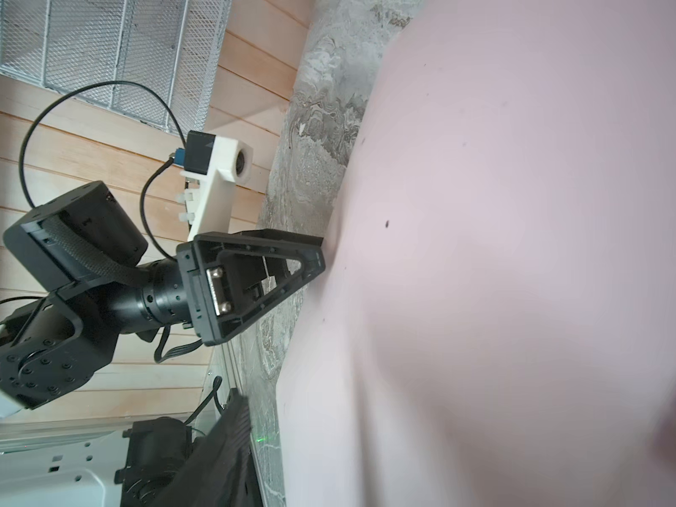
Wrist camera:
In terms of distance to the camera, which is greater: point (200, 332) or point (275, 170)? I'd go with point (275, 170).
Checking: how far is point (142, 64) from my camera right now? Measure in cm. It's 38.9 cm away.
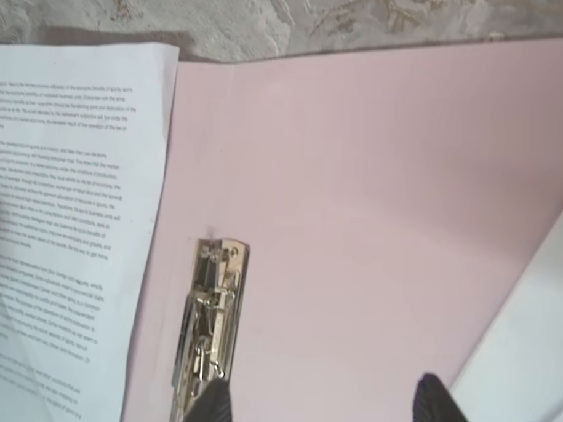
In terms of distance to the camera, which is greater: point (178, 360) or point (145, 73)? I'd go with point (145, 73).
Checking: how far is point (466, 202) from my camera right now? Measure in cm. It's 17.9 cm away.
